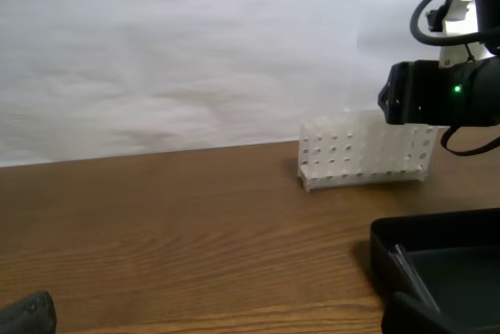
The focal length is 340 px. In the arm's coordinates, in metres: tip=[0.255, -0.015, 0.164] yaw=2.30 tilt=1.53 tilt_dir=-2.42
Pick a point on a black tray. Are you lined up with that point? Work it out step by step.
Black tray: at (480, 255)
Where the gripper would land, going straight down: below the image
Offset right in the image ~ 0.253 m
Offset up in the image ~ 0.219 m
Image right, in the arm's axes = (cos(yaw), sin(yaw)) = (cos(2.30), sin(2.30)) = (-0.666, 0.746)
Image up, in the arm's axes = (-sin(yaw), cos(yaw)) = (-0.746, -0.666)
Move = offset right * image right + offset up * image up = 0.253 * (-0.666, 0.746) + 0.219 * (-0.746, -0.666) = (-0.332, 0.043) m
New position = tip + move = (0.255, -0.015) + (-0.332, 0.043) = (-0.077, 0.028) m
Length of the move = sqrt((-0.332)**2 + 0.043**2) = 0.335 m
Lined up (within 0.02 m)? 0.335 >= 0.02, so no
